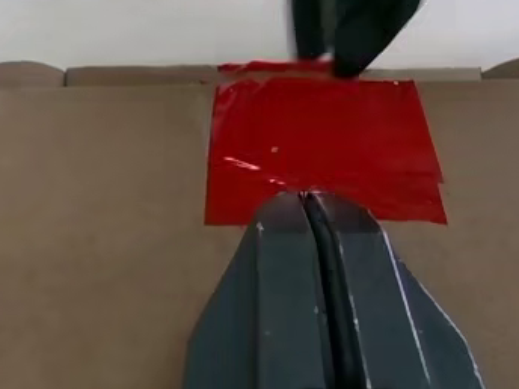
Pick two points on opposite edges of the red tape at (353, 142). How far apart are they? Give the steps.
Physical span ≈ 4.6 cm
Edge pixels: (209, 144), (431, 142)
Span in pixels = √((431 − 209)² + (144 − 142)²) = 222 px
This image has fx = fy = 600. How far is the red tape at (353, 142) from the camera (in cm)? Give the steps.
Distance = focal length × physical span ÷ span in pixels = 600 × 4.6 ÷ 222 = 12.4 cm
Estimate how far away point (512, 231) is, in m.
0.108
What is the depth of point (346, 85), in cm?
13.4
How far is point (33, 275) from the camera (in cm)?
10.2
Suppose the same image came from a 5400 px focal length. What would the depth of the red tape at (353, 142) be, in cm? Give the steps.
Distance = focal length × physical span ÷ span in pixels = 5400 × 4.6 ÷ 222 = 111.9 cm
